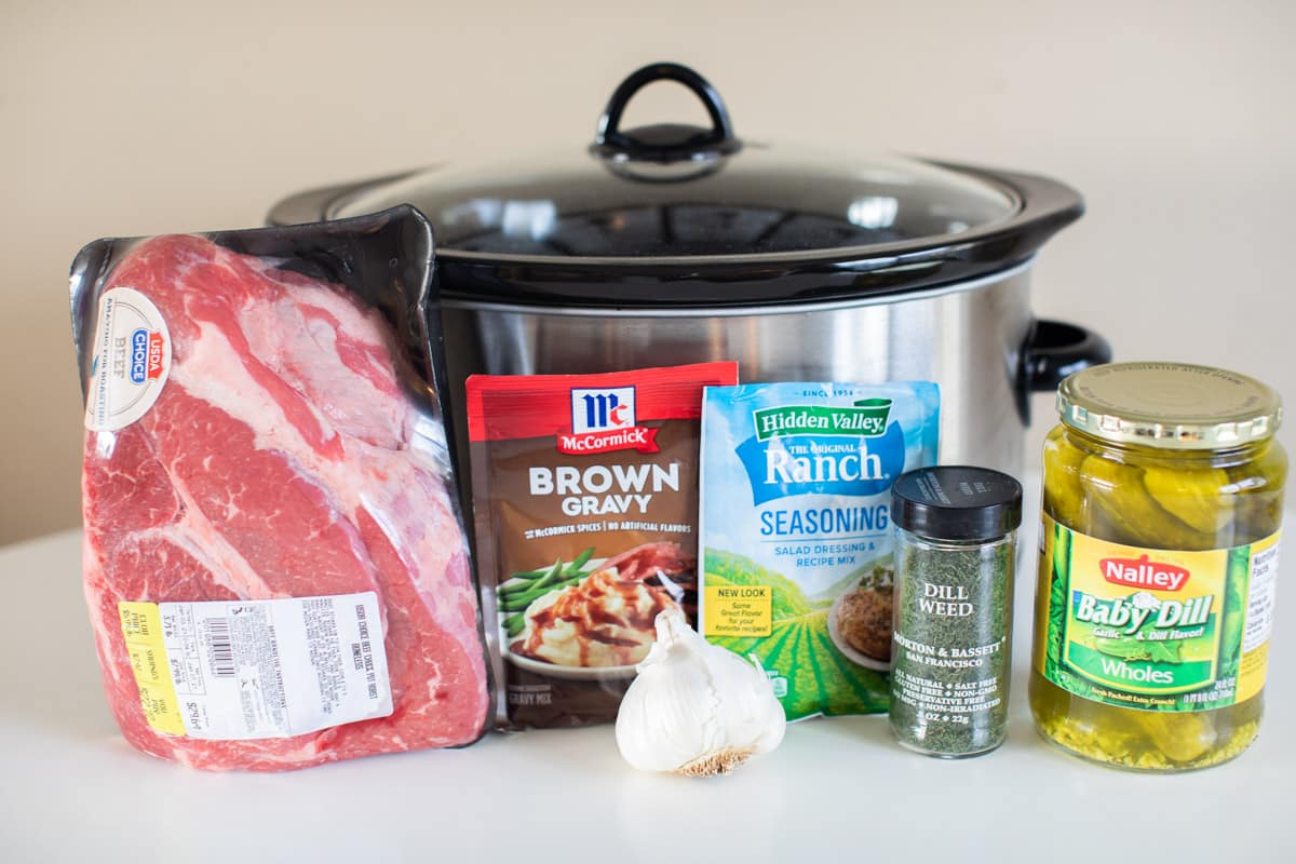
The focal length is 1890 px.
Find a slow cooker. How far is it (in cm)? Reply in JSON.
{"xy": [743, 265], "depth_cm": 71.0}
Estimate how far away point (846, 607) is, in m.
0.750
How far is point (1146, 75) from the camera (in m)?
1.033
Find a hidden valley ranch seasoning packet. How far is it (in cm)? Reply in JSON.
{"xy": [808, 530], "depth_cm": 74.3}
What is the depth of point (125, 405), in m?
0.702
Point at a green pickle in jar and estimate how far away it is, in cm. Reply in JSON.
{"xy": [1158, 565], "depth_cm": 68.1}
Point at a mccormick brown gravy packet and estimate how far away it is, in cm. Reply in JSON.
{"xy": [582, 528], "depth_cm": 74.5}
